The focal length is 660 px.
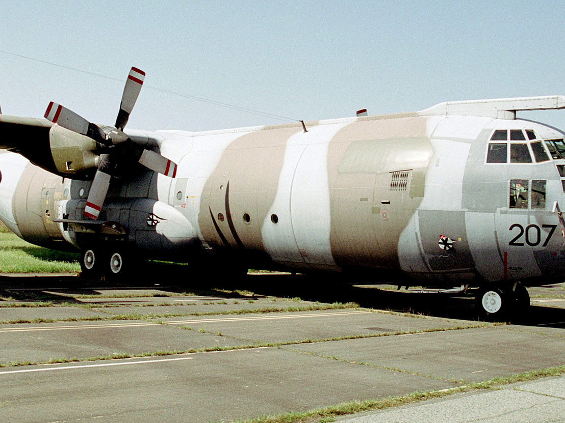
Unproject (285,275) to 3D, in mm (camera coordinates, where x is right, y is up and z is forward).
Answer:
(114, -2635, 27576)

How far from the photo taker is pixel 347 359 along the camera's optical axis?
35.3ft

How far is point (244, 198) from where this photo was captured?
1876 cm

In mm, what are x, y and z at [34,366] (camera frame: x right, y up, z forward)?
(-3496, -2198, 9159)

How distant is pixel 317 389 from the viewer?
28.3 ft

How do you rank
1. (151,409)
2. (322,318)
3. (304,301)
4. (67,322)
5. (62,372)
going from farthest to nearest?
(304,301) → (322,318) → (67,322) → (62,372) → (151,409)

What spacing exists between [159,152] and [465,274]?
451 inches

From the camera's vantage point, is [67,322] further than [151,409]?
Yes

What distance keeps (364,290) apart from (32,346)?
14.3 meters

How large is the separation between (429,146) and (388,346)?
18.9ft

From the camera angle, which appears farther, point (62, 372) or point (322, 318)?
point (322, 318)

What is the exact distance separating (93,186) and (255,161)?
532cm

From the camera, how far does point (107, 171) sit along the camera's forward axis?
20550 millimetres

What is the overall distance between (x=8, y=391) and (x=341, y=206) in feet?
33.9

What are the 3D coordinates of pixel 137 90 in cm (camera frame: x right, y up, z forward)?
(-467, 390, 2079)

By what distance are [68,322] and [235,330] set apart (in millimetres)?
3408

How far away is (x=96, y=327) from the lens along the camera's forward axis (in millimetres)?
12776

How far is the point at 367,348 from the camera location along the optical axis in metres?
11.8

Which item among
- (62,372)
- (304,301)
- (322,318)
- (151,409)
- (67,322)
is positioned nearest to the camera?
(151,409)

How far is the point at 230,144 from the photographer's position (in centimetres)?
2053

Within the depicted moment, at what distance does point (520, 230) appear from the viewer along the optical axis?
14.6 m

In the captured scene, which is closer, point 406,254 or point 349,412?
point 349,412

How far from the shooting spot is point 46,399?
7.53m
